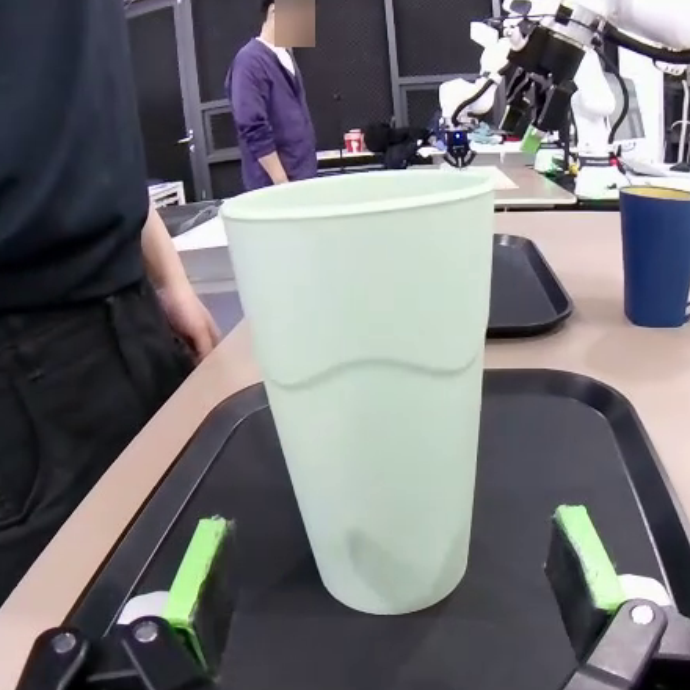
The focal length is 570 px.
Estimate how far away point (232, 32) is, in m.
4.109
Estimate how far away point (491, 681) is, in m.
0.181
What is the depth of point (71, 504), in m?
0.343
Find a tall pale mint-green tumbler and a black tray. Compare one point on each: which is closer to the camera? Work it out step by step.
Tall pale mint-green tumbler: at (364, 270), depth ≈ 14.6 cm
Black tray: at (562, 439), depth ≈ 31.9 cm
Compare the depths: 14.6 < 31.9
Closer to the camera: tall pale mint-green tumbler
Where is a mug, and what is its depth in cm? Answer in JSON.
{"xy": [664, 220], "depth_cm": 41.9}
